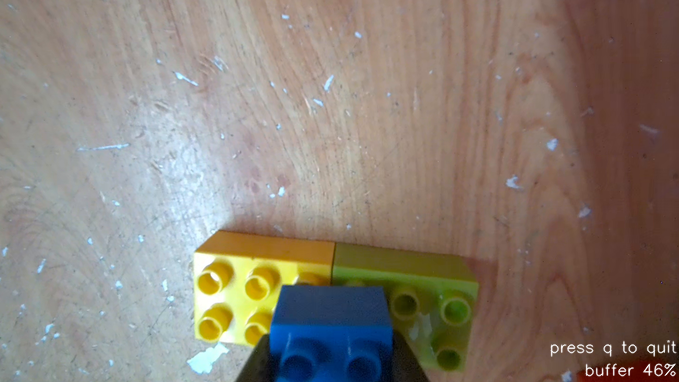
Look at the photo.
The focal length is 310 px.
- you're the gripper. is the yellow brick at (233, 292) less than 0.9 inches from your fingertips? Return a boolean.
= false
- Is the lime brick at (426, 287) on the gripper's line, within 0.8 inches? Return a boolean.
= false
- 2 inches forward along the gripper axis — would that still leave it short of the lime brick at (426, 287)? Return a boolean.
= false
